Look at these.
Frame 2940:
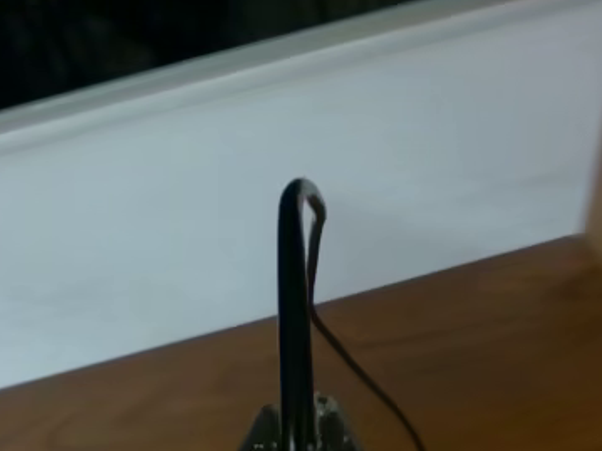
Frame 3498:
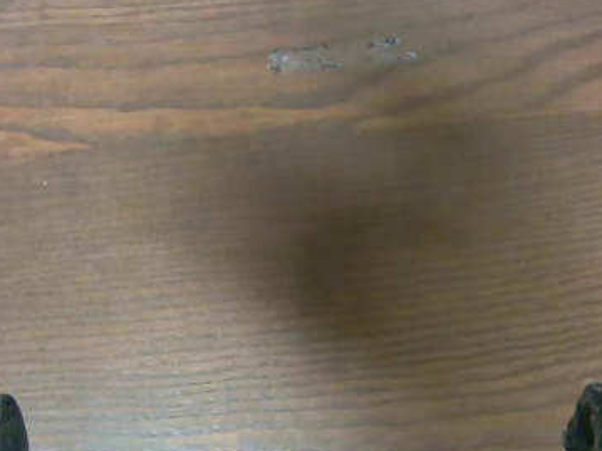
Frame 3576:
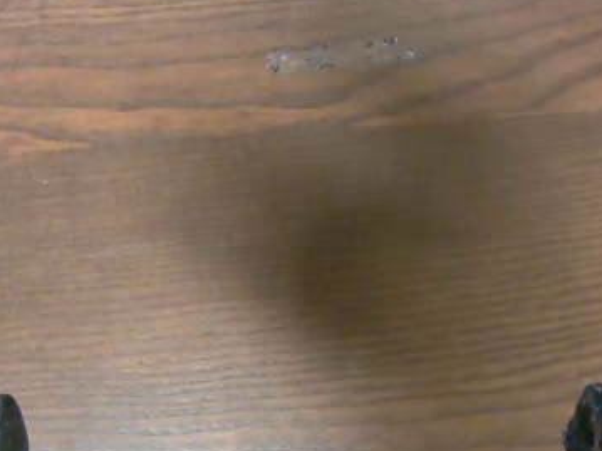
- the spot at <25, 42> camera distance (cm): 30.4
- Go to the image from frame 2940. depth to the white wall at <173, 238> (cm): 67.0
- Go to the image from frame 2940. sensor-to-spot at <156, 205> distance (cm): 63.5
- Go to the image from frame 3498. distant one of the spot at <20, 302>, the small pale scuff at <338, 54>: small pale scuff at <338, 54>
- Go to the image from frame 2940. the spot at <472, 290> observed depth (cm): 77.1
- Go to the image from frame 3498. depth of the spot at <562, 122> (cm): 29.8
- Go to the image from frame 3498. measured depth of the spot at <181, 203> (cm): 27.6
